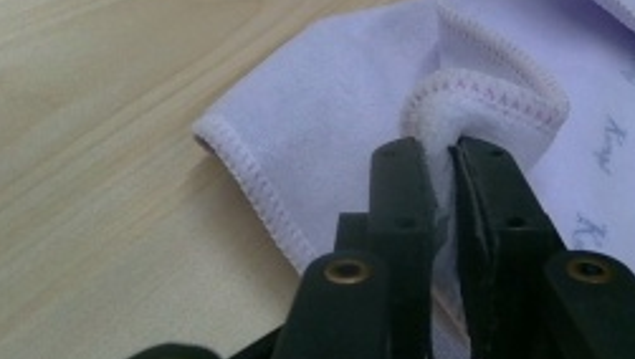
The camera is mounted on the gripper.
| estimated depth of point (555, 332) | 0.064 metres |
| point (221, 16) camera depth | 0.206 metres |
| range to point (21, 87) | 0.174 metres |
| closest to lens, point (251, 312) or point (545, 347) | Point (545, 347) |
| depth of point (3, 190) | 0.157 metres |
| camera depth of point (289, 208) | 0.144 metres |
